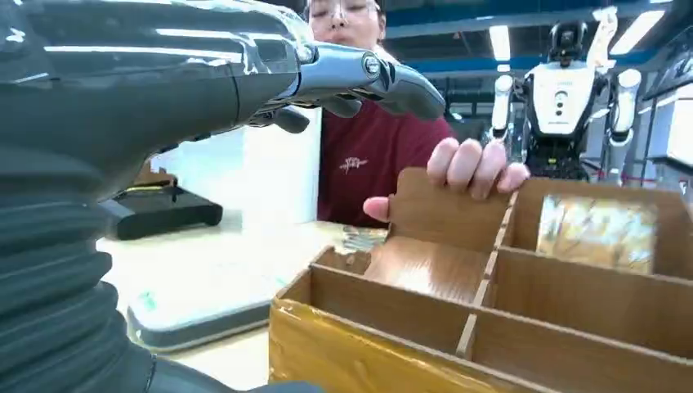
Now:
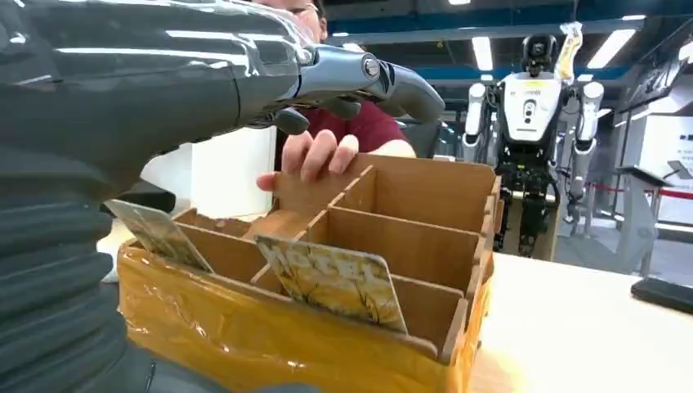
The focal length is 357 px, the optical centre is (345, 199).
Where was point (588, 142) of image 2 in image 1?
[625, 133]
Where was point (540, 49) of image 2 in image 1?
[569, 37]
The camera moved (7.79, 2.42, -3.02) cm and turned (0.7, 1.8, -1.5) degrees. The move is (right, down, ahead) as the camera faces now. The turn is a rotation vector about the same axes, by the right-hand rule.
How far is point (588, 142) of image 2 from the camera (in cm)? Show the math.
Match in image 1: (625, 133)
Lens distortion: small
Corrected for the turn = (625, 133) rotated by (-0.7, -1.8, 1.5) degrees = (608, 146)
Disparity in x = 608 - 588 = 20 px
Pixels from centre = 608 - 345 = 263 px
Depth = (focal length · move right - pixels from centre · move ahead) / disparity = (357 · 7.79 - 263 · (-3.02)) / 20 = (2781.03 - (-794.26)) / 20 = 3575.29 / 20 = 178.8 cm
